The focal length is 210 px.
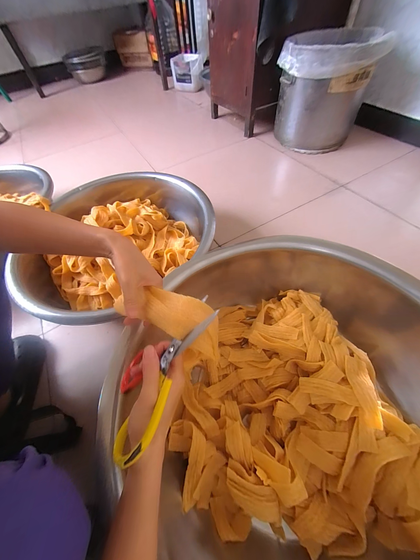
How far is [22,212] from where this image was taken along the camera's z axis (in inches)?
10.87

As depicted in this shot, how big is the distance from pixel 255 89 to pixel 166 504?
151.5 cm

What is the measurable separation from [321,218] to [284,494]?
0.757 metres

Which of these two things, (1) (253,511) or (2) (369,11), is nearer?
(1) (253,511)

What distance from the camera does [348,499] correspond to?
0.355 meters

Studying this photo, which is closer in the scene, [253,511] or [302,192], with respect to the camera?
[253,511]

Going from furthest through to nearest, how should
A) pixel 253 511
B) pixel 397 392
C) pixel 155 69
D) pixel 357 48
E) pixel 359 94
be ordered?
pixel 155 69
pixel 359 94
pixel 357 48
pixel 397 392
pixel 253 511

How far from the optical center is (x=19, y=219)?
271 millimetres

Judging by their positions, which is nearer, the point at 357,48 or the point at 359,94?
the point at 357,48

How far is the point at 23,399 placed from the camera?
47.5cm

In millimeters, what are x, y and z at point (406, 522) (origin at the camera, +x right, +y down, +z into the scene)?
(296, 366, 309)

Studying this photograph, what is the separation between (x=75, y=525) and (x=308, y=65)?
128.2cm

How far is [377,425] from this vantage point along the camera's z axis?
340mm

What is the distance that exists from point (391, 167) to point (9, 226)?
1293 millimetres

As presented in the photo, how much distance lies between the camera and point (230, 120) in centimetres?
129.8

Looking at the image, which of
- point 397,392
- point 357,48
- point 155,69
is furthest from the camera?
point 155,69

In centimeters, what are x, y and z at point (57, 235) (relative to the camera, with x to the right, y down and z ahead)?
(-21.3, -6.2, 28.7)

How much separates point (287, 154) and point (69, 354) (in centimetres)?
121.6

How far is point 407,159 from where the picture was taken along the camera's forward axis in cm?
90.9

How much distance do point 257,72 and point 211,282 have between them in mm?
1071

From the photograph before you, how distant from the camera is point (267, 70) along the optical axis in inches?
35.97

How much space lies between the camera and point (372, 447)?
343mm

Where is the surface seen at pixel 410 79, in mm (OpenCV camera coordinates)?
(853, -853, 873)
